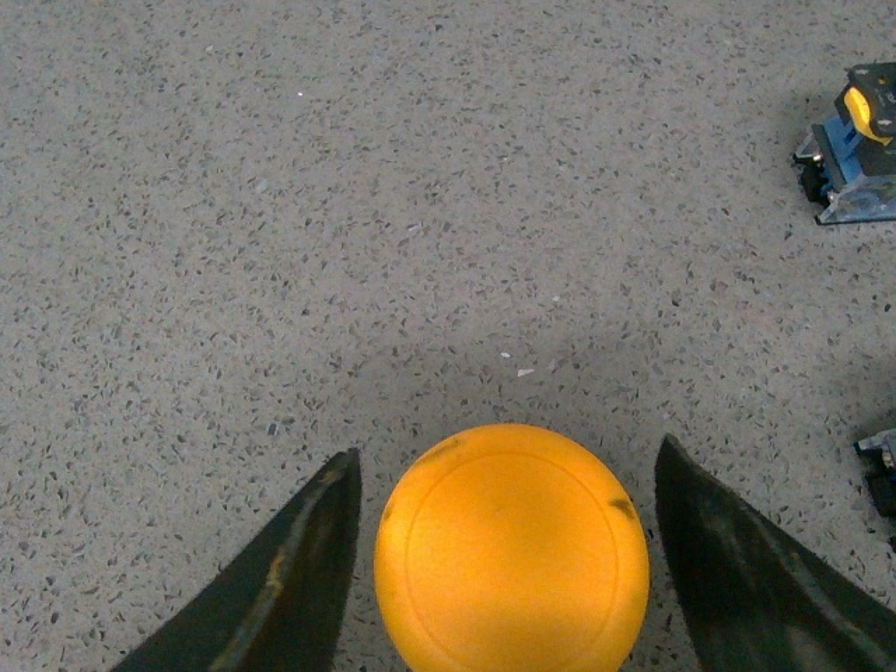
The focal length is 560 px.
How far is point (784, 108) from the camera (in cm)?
19.9
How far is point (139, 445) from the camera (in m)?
0.161
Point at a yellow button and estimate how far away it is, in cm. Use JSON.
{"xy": [511, 567], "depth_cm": 7.3}
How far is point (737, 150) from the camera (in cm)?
19.2
